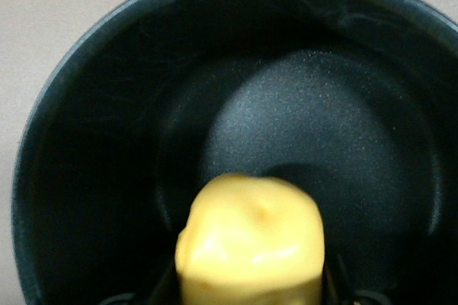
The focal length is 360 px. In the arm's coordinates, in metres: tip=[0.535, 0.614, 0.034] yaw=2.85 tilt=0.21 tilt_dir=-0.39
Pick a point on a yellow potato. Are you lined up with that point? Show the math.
Yellow potato: at (250, 258)
Going straight down, the gripper lands at: (250, 269)
Gap right in the picture ≈ 0.009 m
Gap up in the picture ≈ 0.021 m
Picture right, in the arm's axes = (cos(yaw), sin(yaw)) = (cos(2.85), sin(2.85)) = (-0.958, 0.287)
Picture up, in the arm's axes = (-sin(yaw), cos(yaw)) = (-0.287, -0.958)
Move = gap right × picture right + gap up × picture up = 0.009 × (-0.958, 0.287) + 0.021 × (-0.287, -0.958) = (-0.015, -0.018) m
Goal = tip + move = (0.535, 0.614) + (-0.015, -0.018) = (0.520, 0.596) m
Distance to move = √((-0.015)² + (-0.018)²) = 0.023 m
Lined up (within 0.02 m)? 0.023 ≥ 0.02, so no
